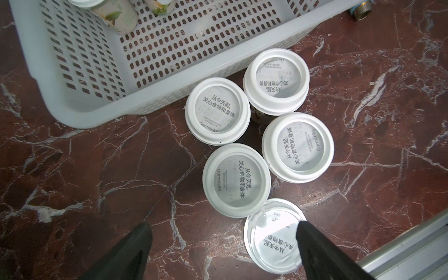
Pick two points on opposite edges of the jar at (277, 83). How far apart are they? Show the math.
Physical size ≈ 6.8 cm
Endpoints: (245, 92), (309, 76)
Apparent size = √((309 − 245)² + (92 − 76)²) = 66 px
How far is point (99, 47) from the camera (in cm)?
22.5
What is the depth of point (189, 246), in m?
0.222
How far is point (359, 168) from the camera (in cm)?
23.4
